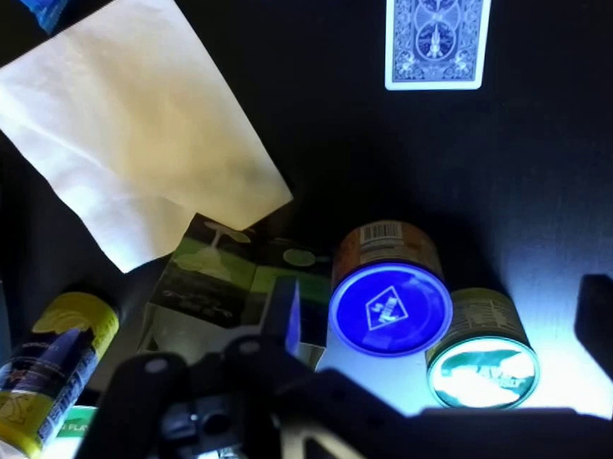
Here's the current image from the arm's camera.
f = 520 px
Question: Does point column 83, row 162 sit beyond the 0.2 m mark from the camera? True or false?
Answer: true

Question: Checking: how far is point column 564, row 205 from my camera right now?
Answer: The depth is 0.369 m.

Question: Has point column 343, row 116 got more than 0.23 m of space between it and the camera? True or false?
Answer: true

Question: What's the spatial distance between point column 83, row 162 and point column 343, row 116?
Answer: Looks like 0.194 m.

Question: Point column 154, row 386 closer than point column 478, row 122? True or false?
Answer: true

